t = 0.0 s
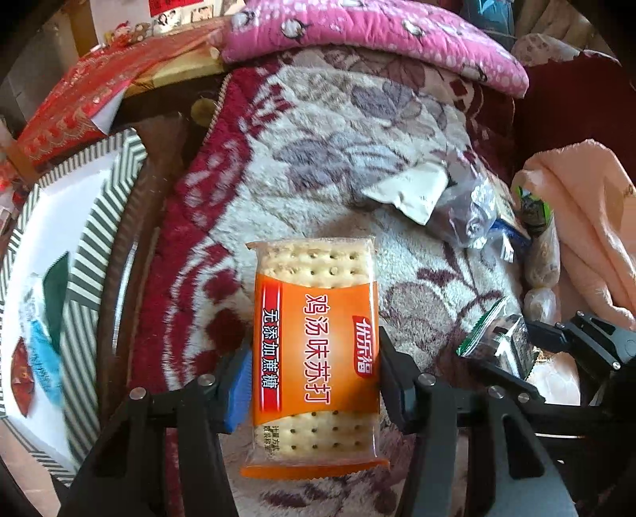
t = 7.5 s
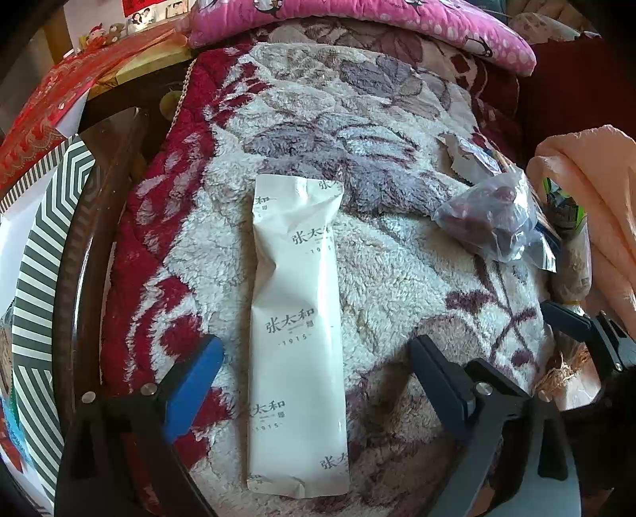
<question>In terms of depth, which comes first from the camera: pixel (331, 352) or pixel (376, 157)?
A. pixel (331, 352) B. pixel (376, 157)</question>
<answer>A</answer>
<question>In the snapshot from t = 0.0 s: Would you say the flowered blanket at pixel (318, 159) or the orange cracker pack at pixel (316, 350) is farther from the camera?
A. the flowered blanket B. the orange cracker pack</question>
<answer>A</answer>
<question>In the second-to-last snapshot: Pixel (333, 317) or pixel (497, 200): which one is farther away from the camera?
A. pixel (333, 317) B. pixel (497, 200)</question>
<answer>B</answer>
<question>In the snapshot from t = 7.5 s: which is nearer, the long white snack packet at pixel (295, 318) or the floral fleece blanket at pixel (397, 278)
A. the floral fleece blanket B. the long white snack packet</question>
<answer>B</answer>
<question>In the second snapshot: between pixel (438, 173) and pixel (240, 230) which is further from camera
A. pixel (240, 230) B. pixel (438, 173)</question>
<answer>B</answer>
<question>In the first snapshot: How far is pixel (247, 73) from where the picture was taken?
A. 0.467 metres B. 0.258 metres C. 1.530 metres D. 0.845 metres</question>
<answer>B</answer>
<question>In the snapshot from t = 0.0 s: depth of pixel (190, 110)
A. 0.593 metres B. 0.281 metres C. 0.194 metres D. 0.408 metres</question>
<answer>D</answer>
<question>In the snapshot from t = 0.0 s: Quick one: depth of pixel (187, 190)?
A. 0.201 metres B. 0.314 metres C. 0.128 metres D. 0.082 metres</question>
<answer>A</answer>
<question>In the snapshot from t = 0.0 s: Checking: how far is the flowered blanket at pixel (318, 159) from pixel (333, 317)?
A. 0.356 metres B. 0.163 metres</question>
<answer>B</answer>
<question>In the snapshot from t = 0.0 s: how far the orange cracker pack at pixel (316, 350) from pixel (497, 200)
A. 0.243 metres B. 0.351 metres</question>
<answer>A</answer>
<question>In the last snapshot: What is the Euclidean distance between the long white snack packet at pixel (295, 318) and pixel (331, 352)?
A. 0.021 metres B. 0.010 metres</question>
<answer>A</answer>
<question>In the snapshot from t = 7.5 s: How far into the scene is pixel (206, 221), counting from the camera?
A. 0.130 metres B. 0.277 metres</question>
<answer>A</answer>
